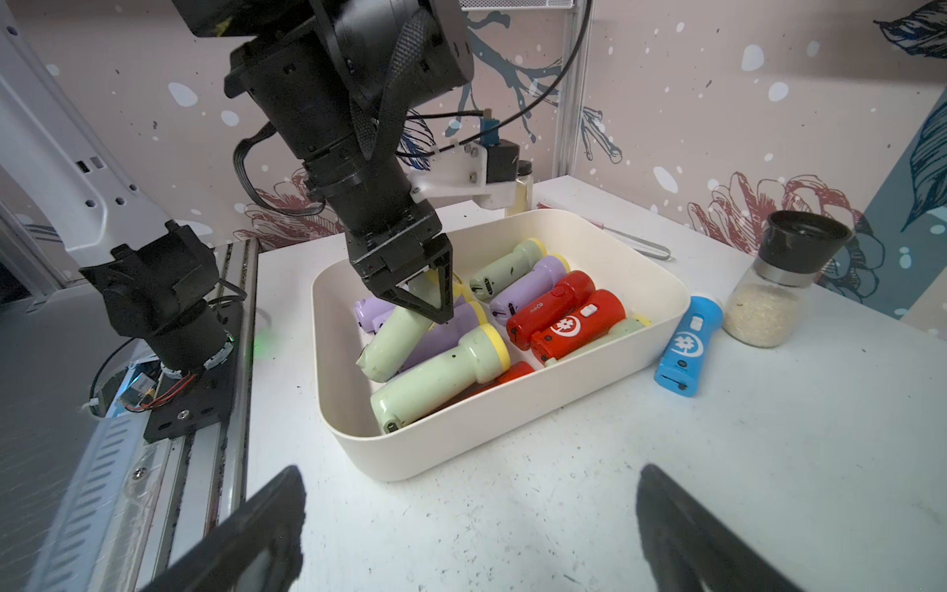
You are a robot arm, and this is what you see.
you're the gripper. is the box at (402, 453) less than 4 inches from your fingertips?
No.
